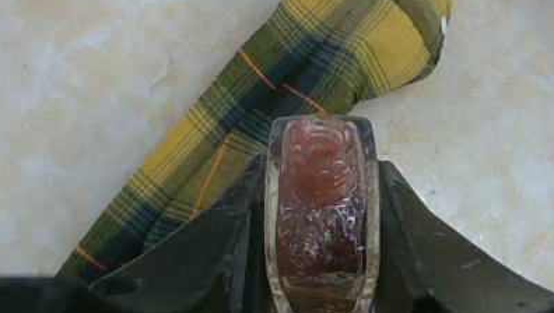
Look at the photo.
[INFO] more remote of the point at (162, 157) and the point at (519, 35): The point at (519, 35)
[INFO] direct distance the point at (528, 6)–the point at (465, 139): 0.121 meters
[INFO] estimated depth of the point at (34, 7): 0.399 meters
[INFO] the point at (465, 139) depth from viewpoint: 0.399 meters
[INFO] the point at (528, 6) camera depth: 0.430 meters
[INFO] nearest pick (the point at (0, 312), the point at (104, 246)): The point at (0, 312)
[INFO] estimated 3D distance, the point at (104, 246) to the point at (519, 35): 0.313 meters
